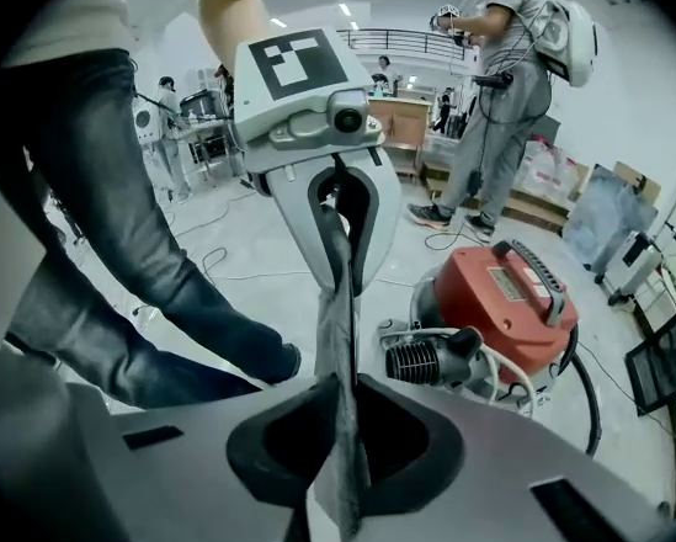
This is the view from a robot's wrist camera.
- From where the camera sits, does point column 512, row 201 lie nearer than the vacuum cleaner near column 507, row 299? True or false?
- False
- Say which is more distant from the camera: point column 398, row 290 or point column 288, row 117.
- Point column 398, row 290
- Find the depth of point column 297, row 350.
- 53.6 cm
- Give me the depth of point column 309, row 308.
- 71.9 cm
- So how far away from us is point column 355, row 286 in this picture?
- 13.1 cm
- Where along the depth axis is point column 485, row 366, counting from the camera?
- 16.3 cm
